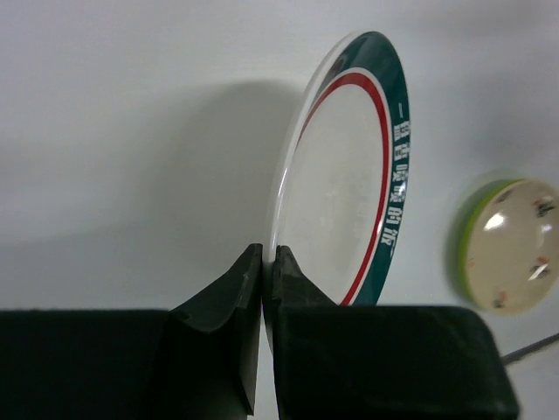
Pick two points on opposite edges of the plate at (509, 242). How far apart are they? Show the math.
Real size ≈ 15.0 cm
Opposite edges: (509, 182), (509, 314)
Size in the image = 314 - 182 = 132 px
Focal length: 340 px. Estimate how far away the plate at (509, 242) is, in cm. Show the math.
Distance = focal length × real size / size in the image = 340 × 15.0 / 132 = 38.6 cm
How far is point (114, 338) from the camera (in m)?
0.03
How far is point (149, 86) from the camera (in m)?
0.24
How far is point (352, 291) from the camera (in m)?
0.23
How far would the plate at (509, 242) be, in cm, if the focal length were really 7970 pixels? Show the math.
Distance = focal length × real size / size in the image = 7970 × 15.0 / 132 = 905.7 cm
